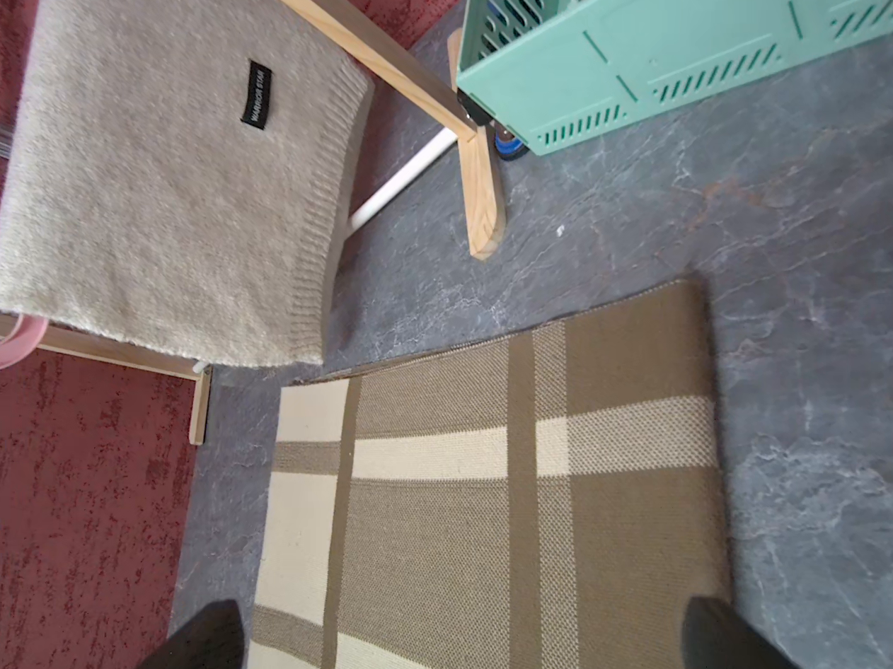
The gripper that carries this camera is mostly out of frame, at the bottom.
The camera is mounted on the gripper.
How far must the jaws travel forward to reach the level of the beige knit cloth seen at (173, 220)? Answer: The beige knit cloth seen at (173, 220): 30.0 cm.
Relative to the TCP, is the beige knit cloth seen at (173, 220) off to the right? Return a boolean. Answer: false
